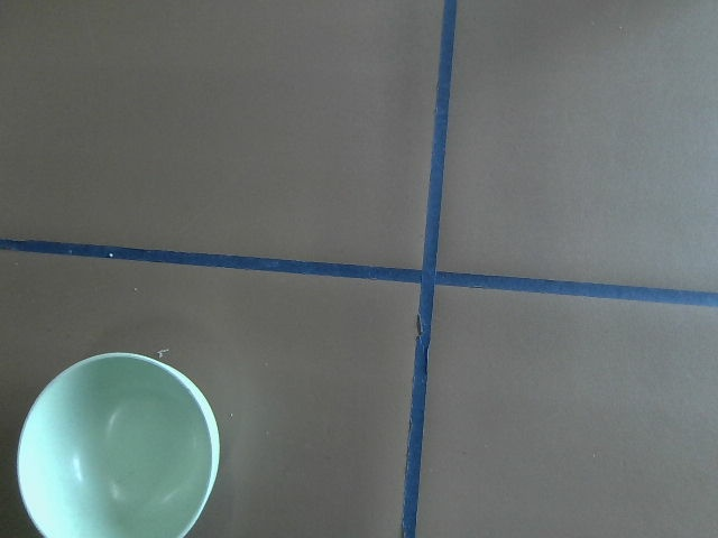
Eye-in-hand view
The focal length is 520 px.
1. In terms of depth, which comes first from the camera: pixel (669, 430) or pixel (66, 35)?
Pixel (669, 430).
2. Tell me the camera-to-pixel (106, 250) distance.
Roughly 41.5 centimetres.
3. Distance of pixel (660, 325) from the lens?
Roughly 37.1 centimetres.
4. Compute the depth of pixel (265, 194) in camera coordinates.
Roughly 40.9 centimetres.
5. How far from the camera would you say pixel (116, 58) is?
Roughly 43.4 centimetres.
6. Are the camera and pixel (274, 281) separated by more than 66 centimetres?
No.
